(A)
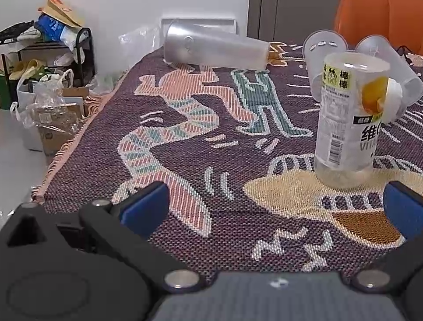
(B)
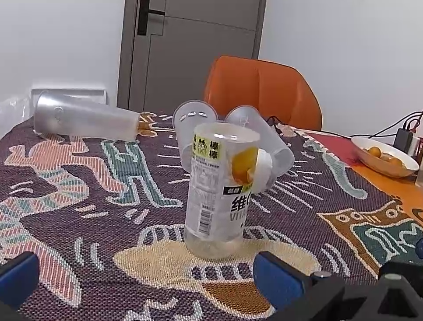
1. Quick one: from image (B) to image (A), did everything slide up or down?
Up.
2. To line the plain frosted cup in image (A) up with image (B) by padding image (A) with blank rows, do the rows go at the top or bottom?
Top.
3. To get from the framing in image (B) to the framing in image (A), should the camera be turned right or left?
Left.
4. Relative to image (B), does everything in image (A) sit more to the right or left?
Right.
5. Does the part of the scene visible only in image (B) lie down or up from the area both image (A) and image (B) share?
Up.
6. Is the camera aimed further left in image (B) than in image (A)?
No.
